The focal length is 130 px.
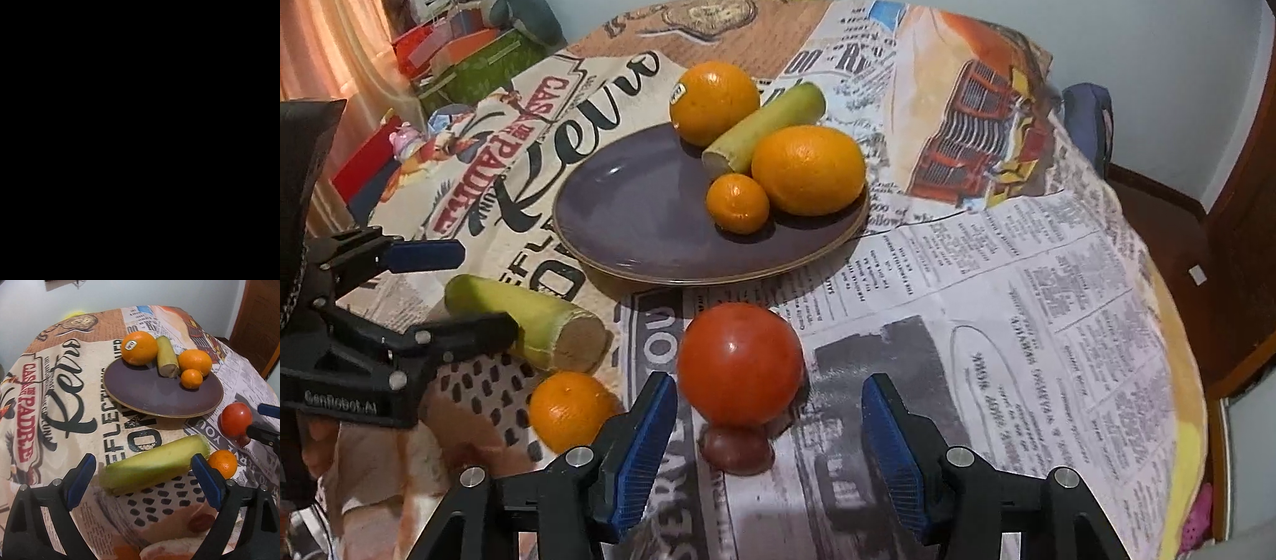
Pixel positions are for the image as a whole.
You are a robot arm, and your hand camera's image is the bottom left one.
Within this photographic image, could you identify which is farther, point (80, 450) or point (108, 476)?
point (80, 450)

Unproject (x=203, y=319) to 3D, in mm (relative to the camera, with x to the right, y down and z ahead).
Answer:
(809, -1302, 1193)

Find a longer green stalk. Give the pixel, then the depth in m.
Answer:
(155, 463), 0.114 m

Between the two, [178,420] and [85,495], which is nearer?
[85,495]

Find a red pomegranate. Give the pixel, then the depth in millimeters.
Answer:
(237, 419), 136 millimeters

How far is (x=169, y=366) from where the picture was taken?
0.20m

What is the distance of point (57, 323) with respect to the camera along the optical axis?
303 mm

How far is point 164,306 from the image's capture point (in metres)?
0.40

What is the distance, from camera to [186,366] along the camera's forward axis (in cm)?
19.4

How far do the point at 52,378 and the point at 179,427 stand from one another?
0.23 metres

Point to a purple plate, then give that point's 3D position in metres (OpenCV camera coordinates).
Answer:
(144, 392), at (0.006, -0.040, 0.191)

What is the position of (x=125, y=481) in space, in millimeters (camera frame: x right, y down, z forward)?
(-12, 54, 107)

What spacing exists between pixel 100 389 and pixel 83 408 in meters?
0.04

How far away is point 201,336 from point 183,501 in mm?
425

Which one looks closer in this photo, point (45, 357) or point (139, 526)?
point (139, 526)

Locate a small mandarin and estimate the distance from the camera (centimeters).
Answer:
(191,378), 17.8 centimeters

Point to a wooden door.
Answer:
(262, 323)

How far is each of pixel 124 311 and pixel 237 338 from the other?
197.1 centimetres

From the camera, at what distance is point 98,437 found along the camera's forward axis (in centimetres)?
15.7

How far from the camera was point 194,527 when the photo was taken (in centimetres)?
9.2

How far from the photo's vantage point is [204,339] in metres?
0.31

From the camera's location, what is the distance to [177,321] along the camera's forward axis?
33.0 cm
